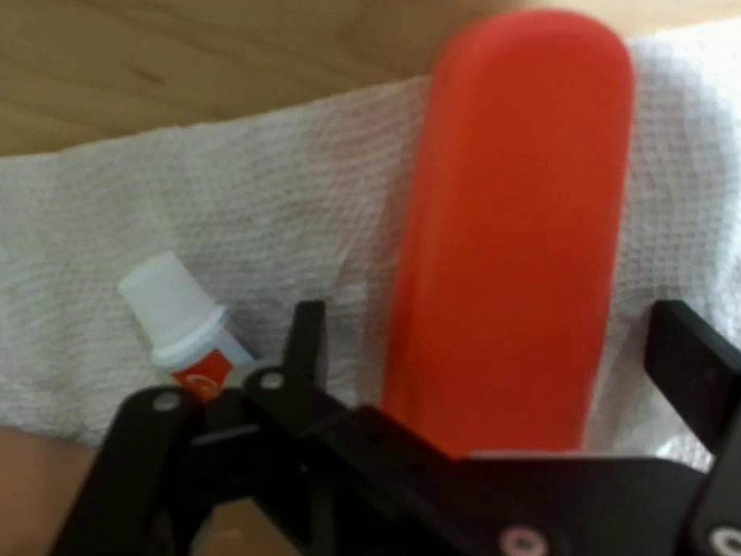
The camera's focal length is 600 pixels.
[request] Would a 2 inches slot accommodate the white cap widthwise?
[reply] Yes.
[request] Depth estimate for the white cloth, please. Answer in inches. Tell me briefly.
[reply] In this image, the depth of the white cloth is roughly 6.4 inches.
